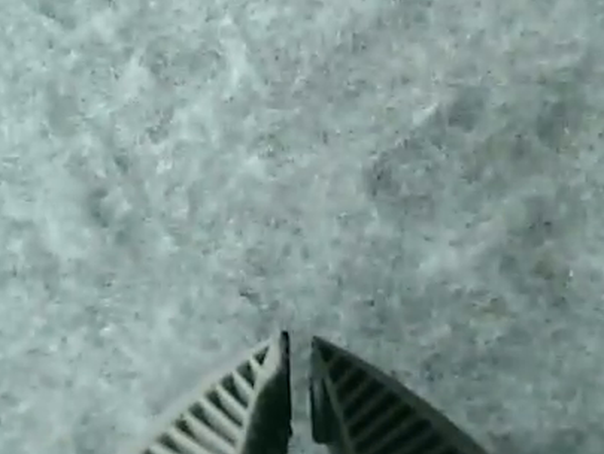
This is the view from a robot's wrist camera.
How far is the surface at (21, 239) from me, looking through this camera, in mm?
155 millimeters

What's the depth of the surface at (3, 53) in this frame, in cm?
16.9 centimeters

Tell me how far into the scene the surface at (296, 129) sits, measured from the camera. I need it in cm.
15.6 centimeters

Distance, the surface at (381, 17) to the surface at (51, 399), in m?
0.113 meters

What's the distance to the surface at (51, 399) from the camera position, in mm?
145 millimeters

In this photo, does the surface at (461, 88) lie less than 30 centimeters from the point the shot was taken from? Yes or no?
yes

